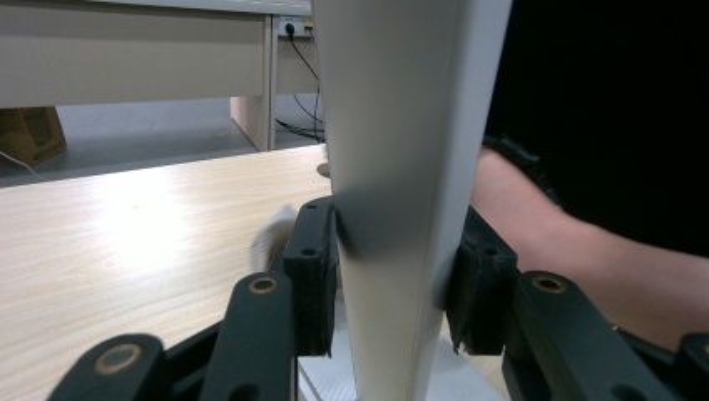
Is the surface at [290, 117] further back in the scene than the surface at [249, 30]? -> Yes
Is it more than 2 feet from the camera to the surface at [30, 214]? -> No
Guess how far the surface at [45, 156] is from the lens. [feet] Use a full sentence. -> Relative to the camera, the surface at [45, 156] sits at a depth of 5.2 feet.
